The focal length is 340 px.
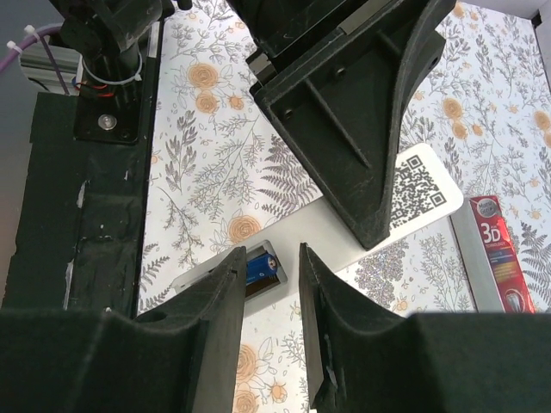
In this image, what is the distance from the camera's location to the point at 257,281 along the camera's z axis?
0.544 ft

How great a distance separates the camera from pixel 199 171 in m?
0.41

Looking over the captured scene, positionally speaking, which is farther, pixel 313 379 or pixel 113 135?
pixel 113 135

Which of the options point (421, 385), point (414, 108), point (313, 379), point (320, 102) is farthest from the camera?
point (414, 108)

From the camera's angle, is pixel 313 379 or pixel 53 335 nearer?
pixel 53 335

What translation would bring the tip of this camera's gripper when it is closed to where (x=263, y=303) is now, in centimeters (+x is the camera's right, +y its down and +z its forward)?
(-0.5, 2.6, 1.5)

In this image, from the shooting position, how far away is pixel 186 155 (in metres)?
0.41

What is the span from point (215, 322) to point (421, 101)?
56.5 centimetres

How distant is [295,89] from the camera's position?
15.0 cm

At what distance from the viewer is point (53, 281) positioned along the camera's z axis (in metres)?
0.34

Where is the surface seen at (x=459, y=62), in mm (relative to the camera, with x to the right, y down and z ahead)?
(325, -262, 592)

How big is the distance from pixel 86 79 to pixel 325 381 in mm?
443

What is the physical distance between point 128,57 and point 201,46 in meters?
0.12

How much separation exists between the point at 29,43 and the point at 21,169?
0.523 feet

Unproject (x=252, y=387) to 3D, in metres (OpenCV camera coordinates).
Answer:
(-0.025, 0.192, 0.364)

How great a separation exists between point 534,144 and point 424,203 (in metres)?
0.60

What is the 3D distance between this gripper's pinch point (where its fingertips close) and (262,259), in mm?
15

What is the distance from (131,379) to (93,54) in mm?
374

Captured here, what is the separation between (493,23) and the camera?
0.65 meters

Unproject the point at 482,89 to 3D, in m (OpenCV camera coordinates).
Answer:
(0.365, -0.214, 0.591)

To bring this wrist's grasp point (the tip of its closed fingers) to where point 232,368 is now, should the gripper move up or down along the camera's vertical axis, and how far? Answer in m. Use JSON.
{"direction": "down", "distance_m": 0.028}

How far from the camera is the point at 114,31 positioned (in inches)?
11.89

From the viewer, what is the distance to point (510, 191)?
1.782 feet

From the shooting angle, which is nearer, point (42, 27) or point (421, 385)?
point (421, 385)

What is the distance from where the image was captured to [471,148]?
0.54m

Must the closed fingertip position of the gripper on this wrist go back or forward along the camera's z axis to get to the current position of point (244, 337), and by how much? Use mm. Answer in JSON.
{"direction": "forward", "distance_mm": 226}

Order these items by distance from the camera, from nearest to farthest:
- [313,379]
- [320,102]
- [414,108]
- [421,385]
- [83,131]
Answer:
[421,385]
[313,379]
[320,102]
[83,131]
[414,108]
